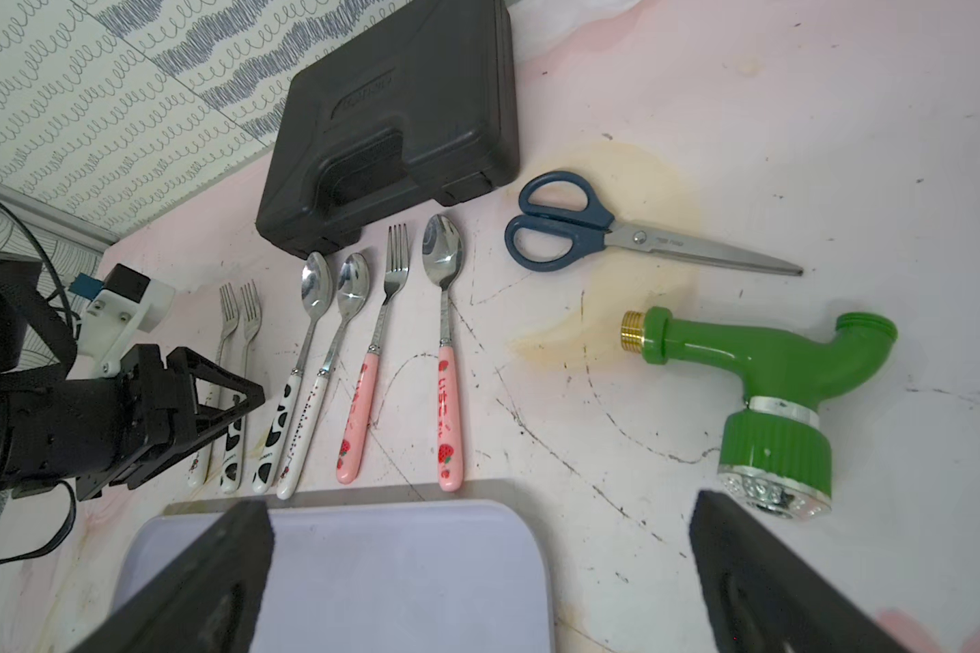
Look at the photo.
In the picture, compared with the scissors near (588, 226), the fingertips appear lower.
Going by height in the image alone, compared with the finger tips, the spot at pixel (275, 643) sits lower.
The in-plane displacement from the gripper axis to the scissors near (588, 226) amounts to 69 mm right and 24 mm down.
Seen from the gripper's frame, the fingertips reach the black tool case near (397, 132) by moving 62 mm left, 14 mm up and 289 mm forward.
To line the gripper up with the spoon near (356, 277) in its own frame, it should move 100 mm left and 91 mm down.
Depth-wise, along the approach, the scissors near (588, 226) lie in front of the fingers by 207 mm.
